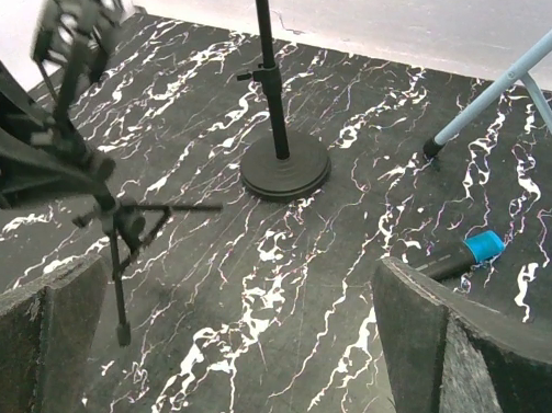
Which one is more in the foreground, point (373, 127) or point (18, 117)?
point (18, 117)
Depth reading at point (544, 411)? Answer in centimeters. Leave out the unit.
6.3
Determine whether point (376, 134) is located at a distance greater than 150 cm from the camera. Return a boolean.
false
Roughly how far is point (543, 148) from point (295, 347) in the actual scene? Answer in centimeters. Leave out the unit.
37.3
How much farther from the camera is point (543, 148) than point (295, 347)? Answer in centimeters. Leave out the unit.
12.0
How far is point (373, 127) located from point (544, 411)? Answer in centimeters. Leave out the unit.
58.2
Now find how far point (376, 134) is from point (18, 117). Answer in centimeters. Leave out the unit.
41.9
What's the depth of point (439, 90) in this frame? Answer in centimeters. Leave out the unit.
65.6
